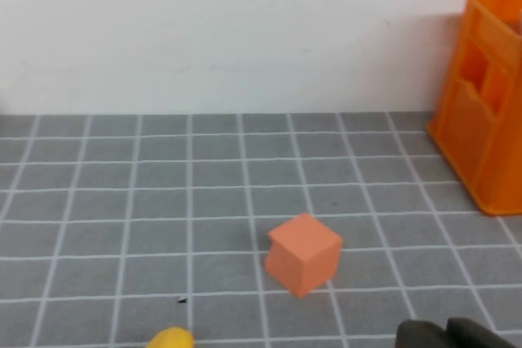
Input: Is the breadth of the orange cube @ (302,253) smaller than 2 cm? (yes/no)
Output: No
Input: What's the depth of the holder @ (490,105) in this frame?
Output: The depth is 45.8 cm.
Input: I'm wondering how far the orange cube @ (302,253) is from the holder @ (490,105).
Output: Close to 20.8 cm.
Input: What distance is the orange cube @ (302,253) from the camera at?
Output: It's 38.6 cm away.
